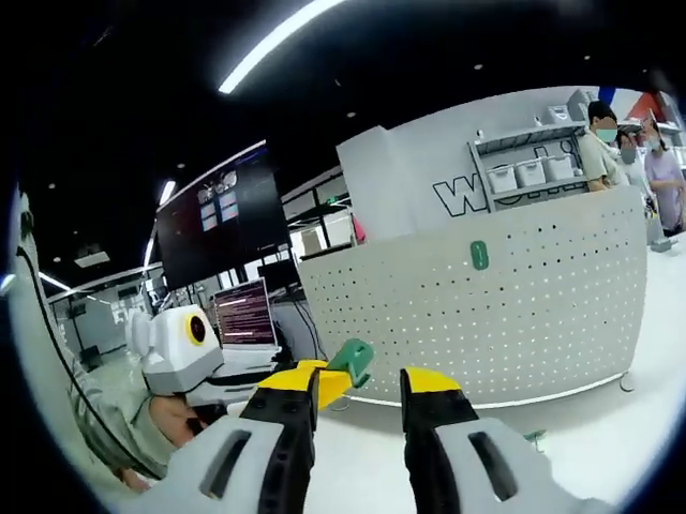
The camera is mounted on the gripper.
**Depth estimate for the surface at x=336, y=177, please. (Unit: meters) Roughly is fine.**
3.83 m.

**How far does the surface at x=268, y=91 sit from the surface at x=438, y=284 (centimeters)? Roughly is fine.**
251 cm.

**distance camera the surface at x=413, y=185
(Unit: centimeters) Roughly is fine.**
271 cm.

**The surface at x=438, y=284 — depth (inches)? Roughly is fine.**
14 in.

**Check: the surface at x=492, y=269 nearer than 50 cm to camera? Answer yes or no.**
Yes.

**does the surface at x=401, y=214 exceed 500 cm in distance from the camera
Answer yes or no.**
No.

